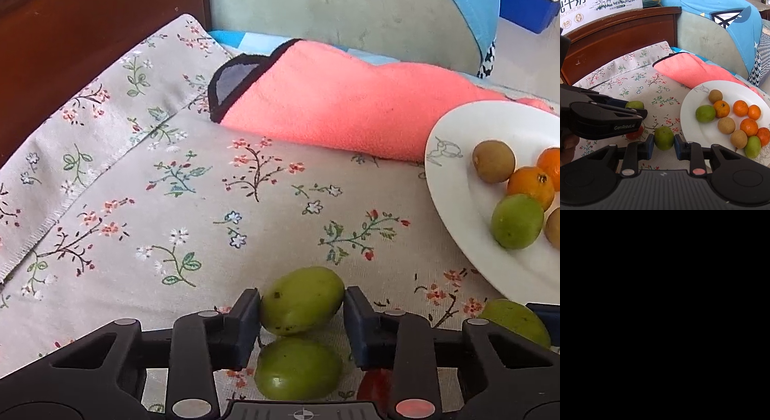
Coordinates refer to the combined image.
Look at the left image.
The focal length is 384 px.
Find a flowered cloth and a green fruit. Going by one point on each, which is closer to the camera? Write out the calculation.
Flowered cloth: pixel (150, 185), depth ≈ 23.2 cm
Green fruit: pixel (301, 306), depth ≈ 13.9 cm
Comparison: 13.9 < 23.2
Answer: green fruit
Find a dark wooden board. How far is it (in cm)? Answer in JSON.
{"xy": [23, 30], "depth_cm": 18.4}
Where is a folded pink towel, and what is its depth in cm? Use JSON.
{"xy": [340, 107], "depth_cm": 25.6}
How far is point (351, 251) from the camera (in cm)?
20.0
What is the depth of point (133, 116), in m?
0.26
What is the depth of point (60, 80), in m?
0.23
